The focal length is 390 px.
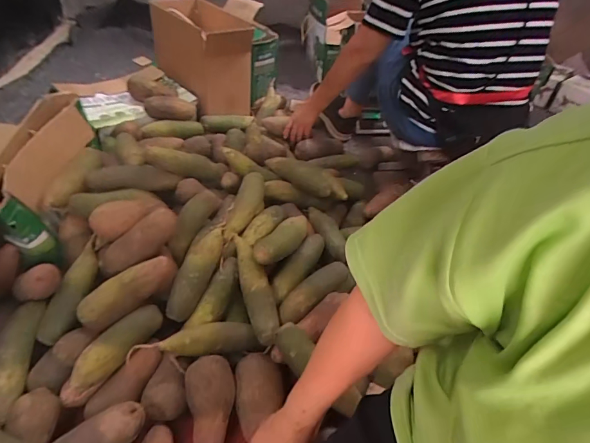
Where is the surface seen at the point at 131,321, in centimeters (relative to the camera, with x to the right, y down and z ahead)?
(-29.0, 17.8, 69.3)

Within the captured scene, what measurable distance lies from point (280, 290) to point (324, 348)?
1.247ft

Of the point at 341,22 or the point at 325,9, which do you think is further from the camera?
the point at 325,9

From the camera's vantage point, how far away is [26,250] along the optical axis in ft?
2.545

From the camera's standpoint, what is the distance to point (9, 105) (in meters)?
1.438

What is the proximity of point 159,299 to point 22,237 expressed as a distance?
284 millimetres

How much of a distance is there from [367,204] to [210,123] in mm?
627

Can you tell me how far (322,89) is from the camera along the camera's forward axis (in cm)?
113.7

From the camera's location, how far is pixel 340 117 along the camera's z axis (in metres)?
1.404

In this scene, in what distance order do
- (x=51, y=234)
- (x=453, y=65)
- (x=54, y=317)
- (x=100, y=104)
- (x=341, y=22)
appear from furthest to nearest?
(x=341, y=22)
(x=100, y=104)
(x=453, y=65)
(x=51, y=234)
(x=54, y=317)

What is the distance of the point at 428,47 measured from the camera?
0.941m

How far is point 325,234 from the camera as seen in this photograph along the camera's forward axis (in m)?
0.894

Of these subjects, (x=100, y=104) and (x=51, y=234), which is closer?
(x=51, y=234)

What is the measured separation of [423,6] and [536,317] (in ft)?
3.027

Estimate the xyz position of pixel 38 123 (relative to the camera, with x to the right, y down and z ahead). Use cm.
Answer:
(-60.7, -23.2, 92.6)

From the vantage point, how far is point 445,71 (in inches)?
36.50

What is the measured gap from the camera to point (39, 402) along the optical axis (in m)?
0.620

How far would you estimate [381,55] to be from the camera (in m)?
1.066

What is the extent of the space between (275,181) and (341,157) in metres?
0.402

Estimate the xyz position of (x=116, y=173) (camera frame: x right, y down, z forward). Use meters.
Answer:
(-0.390, -0.104, 0.851)

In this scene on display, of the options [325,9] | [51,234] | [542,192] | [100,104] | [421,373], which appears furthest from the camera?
[325,9]

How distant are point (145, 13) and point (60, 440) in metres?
2.075
